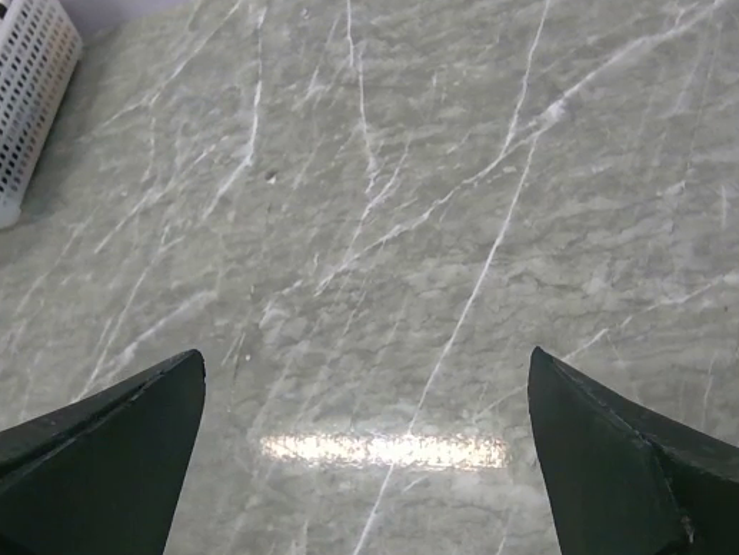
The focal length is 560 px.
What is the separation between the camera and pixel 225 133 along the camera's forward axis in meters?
0.538

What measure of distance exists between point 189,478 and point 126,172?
0.332m

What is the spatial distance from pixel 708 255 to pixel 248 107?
1.349 ft

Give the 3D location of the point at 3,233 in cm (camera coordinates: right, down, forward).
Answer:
(-40.1, -4.8, 62.2)

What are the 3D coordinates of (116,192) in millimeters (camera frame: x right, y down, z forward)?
(-253, -85, 569)

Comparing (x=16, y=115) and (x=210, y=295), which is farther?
(x=16, y=115)

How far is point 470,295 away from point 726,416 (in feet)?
0.512

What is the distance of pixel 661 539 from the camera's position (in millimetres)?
75

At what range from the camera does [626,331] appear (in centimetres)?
31.4

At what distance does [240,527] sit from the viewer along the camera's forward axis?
1.171 ft

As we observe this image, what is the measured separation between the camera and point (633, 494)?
0.083m

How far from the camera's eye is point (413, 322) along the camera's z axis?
1.217 ft

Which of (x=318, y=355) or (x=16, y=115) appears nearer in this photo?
(x=318, y=355)

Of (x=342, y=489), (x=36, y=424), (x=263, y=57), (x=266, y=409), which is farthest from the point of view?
(x=263, y=57)

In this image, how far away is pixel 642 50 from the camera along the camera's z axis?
39.1cm

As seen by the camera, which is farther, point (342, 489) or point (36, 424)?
point (342, 489)

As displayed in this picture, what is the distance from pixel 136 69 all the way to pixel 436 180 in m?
0.436

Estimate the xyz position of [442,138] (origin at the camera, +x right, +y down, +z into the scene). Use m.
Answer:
(0.056, -0.106, 0.429)

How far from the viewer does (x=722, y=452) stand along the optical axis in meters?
0.081

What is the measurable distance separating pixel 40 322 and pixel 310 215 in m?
0.290

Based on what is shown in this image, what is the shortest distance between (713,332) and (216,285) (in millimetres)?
350

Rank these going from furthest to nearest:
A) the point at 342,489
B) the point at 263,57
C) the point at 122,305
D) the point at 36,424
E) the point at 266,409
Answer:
the point at 263,57
the point at 122,305
the point at 266,409
the point at 342,489
the point at 36,424

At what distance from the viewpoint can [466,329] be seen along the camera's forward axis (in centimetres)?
35.3
